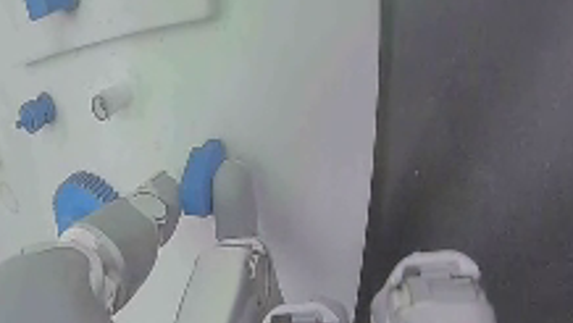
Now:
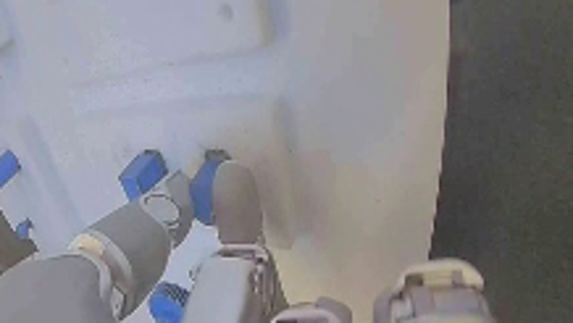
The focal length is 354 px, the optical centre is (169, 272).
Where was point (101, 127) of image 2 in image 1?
out of view
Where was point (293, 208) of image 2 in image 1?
out of view
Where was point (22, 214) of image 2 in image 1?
out of view
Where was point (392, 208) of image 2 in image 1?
out of view
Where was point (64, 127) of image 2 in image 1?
out of view
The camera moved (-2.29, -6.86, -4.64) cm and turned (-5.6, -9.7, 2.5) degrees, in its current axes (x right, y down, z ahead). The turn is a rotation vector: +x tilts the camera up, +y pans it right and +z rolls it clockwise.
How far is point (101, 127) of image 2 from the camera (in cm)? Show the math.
In image 1: out of view, so can't triangulate
Estimated depth ≈ 17.4 cm
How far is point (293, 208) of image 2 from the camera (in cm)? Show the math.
In image 1: out of view, so can't triangulate
Estimated depth ≈ 13.0 cm
